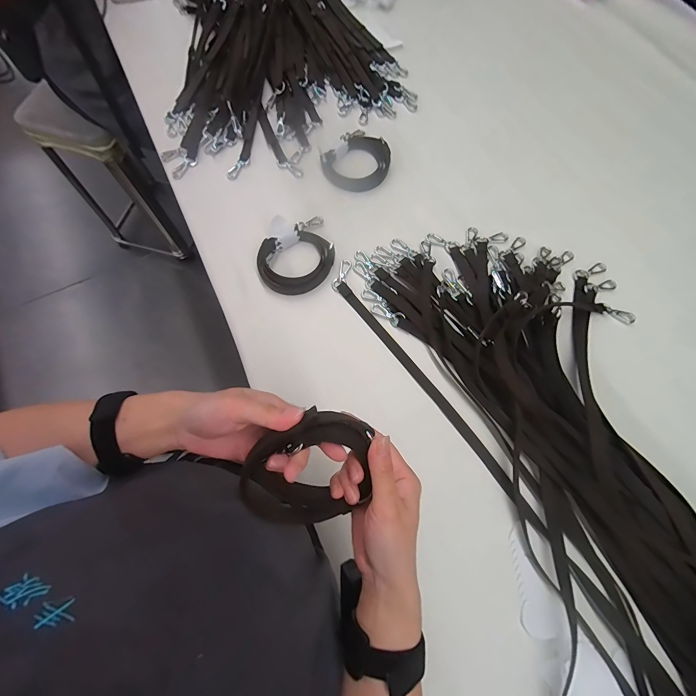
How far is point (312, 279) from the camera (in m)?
0.527
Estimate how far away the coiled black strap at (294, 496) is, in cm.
29.4
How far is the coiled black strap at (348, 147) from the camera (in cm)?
61.8
